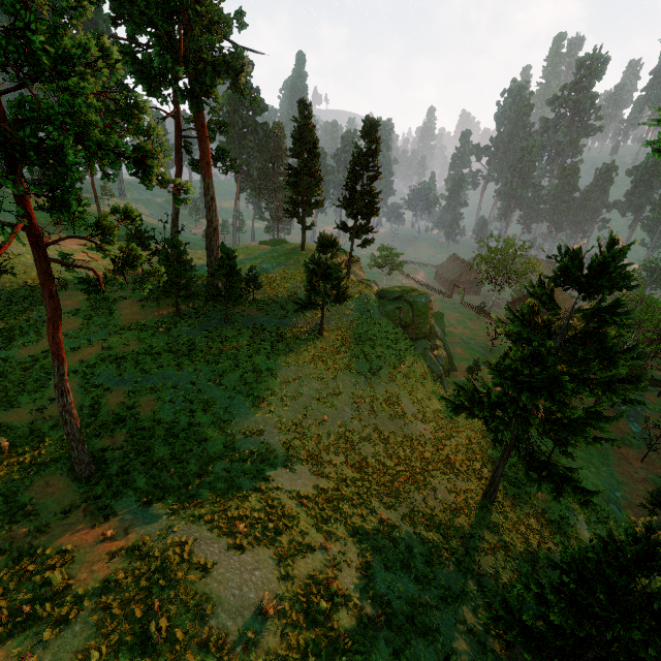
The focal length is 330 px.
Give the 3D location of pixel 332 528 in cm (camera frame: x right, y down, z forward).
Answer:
(7, 840, 1403)

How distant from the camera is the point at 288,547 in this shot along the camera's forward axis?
39.8 feet

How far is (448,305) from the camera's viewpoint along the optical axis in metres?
72.3

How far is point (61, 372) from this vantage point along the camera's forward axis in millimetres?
13203

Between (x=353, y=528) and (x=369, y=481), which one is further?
(x=369, y=481)

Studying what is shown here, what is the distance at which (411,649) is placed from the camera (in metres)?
10.5

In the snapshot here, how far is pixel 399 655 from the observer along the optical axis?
400 inches

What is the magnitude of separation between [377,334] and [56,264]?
109ft

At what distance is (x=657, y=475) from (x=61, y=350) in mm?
48787

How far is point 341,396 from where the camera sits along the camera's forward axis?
24609 mm

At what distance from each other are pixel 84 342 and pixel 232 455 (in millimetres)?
13925

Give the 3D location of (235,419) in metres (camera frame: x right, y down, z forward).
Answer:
(-5.58, 5.28, 19.52)

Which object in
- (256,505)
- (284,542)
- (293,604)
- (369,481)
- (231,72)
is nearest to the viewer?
(293,604)

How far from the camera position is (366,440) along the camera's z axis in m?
23.0

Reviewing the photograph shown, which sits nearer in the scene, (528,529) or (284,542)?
(284,542)

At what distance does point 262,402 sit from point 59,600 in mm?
12723

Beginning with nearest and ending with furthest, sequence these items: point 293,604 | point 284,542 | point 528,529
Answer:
point 293,604 < point 284,542 < point 528,529

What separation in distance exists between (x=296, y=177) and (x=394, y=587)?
3757cm

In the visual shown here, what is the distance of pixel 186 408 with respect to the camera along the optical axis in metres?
19.4

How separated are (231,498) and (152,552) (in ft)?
12.7

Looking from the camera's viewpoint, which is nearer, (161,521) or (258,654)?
(258,654)

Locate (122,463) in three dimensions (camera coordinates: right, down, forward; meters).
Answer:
(-10.11, 6.45, 16.06)

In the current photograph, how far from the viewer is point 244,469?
54.4 feet
